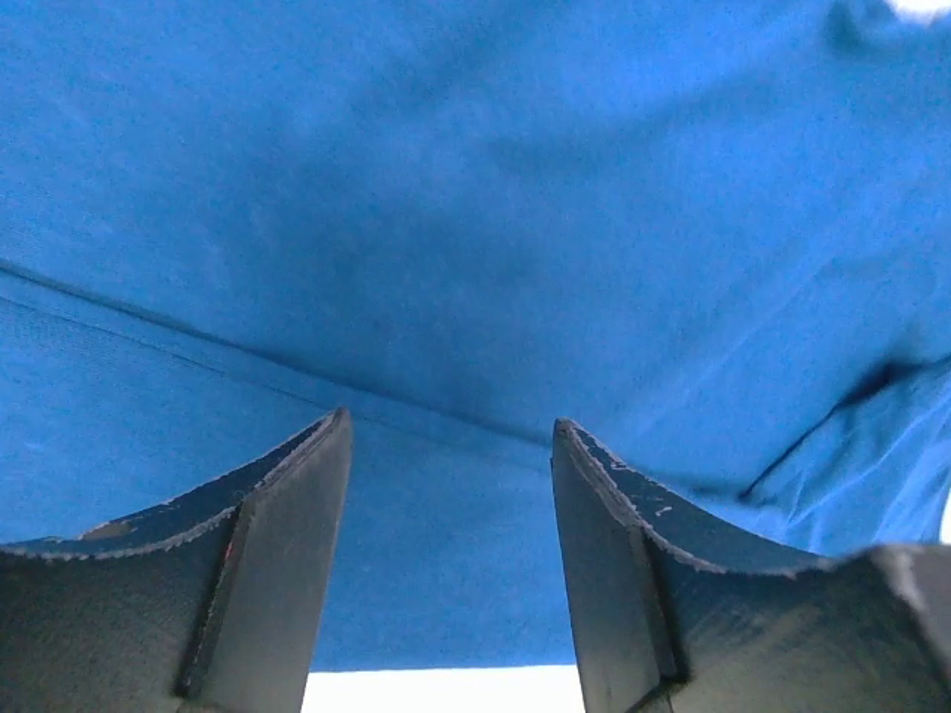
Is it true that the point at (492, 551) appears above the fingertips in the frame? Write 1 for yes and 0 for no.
0.
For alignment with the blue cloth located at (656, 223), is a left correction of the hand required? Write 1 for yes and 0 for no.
0
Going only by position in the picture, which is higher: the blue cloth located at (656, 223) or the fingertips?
The blue cloth located at (656, 223).
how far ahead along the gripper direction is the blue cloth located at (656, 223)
3.8in.
